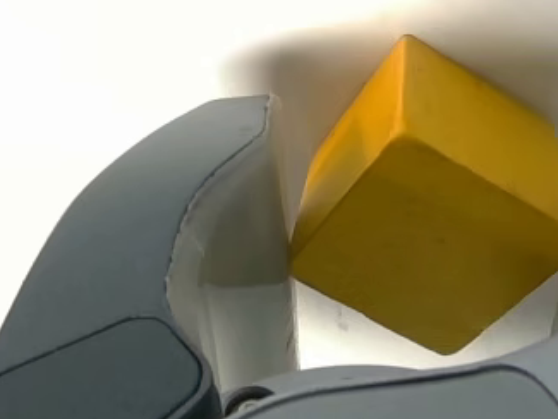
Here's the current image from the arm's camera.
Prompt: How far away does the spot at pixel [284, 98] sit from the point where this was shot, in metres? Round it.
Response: 0.16 m

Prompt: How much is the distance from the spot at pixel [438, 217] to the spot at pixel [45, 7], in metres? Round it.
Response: 0.10 m

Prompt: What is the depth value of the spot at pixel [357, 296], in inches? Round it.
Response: 5 in

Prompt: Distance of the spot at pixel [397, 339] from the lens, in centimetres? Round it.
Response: 20 cm

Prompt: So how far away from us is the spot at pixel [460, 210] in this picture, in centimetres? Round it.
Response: 11 cm

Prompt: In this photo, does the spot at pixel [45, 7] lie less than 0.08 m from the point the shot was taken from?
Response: nope

